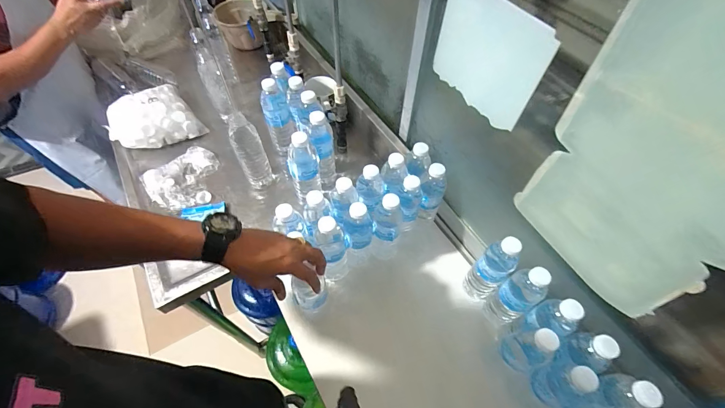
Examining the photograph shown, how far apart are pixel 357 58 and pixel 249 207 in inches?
20.68

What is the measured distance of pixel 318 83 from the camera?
0.894m

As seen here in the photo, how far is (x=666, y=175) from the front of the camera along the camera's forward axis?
349 millimetres

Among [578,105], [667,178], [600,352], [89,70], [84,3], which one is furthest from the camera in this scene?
[89,70]

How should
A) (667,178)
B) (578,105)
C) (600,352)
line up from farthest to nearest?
1. (600,352)
2. (578,105)
3. (667,178)

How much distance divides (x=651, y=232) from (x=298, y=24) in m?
1.046

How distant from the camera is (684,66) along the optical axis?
304 mm

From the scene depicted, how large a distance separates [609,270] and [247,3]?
48.08 inches

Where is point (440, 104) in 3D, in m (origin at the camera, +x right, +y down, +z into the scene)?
(0.157, -0.199, 0.652)

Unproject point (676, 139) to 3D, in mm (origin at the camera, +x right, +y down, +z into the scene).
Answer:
(316, -65, 326)

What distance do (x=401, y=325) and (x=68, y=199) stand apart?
1.928 ft

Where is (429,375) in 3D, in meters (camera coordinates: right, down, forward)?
(0.132, 0.337, 0.636)

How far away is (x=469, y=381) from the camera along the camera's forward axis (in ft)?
2.065

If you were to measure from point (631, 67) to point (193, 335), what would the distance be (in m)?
1.541

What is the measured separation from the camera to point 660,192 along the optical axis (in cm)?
36.3

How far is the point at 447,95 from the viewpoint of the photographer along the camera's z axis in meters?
0.633

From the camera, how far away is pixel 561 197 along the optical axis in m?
0.474

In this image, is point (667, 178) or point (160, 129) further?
point (160, 129)

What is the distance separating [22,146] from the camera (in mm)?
913

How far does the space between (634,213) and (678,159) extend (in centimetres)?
8.8

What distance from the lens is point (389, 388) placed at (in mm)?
627

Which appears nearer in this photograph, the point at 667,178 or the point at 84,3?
the point at 667,178
